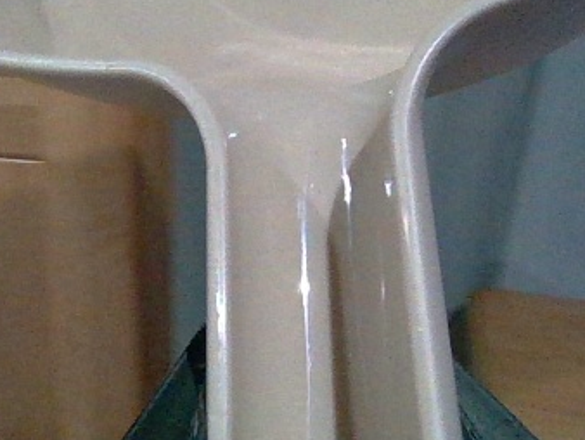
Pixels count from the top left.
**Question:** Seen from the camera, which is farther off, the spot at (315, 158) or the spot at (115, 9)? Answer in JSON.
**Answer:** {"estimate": "spot at (115, 9)"}

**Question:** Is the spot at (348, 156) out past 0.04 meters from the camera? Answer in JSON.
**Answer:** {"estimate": true}

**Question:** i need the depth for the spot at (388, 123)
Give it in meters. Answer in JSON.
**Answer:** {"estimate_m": 0.084}

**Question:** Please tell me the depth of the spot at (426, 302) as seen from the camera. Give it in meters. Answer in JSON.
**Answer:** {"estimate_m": 0.075}

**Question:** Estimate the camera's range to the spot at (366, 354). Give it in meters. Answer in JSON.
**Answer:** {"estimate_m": 0.087}

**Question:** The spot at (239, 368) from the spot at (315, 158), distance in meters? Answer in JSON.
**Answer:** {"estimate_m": 0.037}

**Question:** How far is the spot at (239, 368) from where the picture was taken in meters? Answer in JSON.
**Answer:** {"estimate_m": 0.081}

